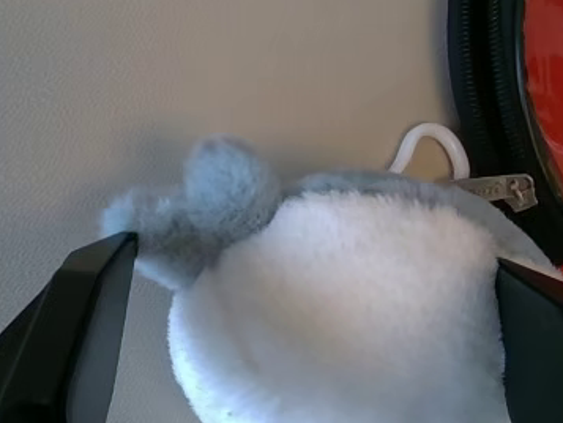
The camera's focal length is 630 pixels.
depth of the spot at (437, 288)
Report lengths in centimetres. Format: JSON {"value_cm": 12.1}
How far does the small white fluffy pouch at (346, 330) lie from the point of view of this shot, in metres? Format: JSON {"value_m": 0.120}
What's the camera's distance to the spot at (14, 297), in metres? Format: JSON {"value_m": 0.132}
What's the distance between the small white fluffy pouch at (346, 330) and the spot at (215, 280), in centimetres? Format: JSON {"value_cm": 2.8}
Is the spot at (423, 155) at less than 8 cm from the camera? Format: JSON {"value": false}
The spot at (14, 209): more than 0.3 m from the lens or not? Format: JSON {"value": false}
